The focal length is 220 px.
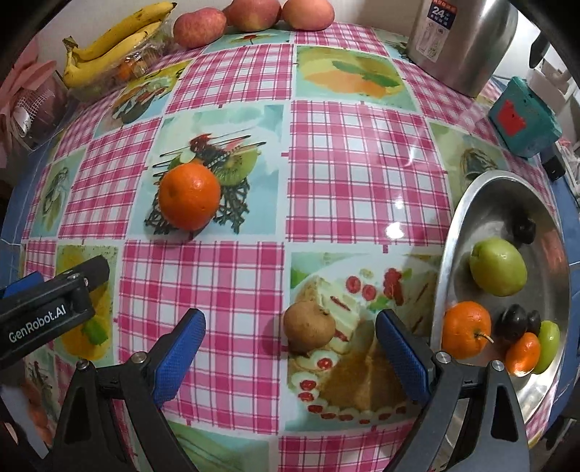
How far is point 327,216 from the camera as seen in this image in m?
0.13

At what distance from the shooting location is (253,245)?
130 mm

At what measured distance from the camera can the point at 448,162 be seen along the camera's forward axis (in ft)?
0.46

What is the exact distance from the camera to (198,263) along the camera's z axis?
130 millimetres

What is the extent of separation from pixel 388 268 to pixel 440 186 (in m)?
0.08

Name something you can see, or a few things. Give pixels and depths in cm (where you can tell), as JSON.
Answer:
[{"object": "loose orange", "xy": [189, 196], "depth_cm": 10.7}, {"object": "green fruit", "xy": [498, 267]}, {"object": "small brown fruit", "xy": [308, 328], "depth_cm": 9.8}, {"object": "steel kettle", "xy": [460, 39]}, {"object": "steel bowl", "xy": [457, 232], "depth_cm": 9.5}, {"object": "teal box", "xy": [522, 120]}]

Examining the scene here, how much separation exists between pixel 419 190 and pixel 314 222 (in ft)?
0.27

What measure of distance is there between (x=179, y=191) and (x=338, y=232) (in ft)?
0.31

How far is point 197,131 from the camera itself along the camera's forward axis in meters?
0.15

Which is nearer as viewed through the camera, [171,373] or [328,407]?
[171,373]

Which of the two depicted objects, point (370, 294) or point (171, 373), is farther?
point (370, 294)

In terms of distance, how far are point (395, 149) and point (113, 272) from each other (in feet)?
0.77

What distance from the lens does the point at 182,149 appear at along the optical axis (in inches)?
5.91

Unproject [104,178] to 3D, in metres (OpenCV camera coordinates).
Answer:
(-0.177, -0.068, 0.150)

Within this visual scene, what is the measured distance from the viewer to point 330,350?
0.381ft

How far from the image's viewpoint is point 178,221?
4.49 inches

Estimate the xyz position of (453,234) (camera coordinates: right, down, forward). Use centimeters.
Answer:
(8.8, -0.8, 9.5)

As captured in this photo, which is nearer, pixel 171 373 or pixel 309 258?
pixel 171 373
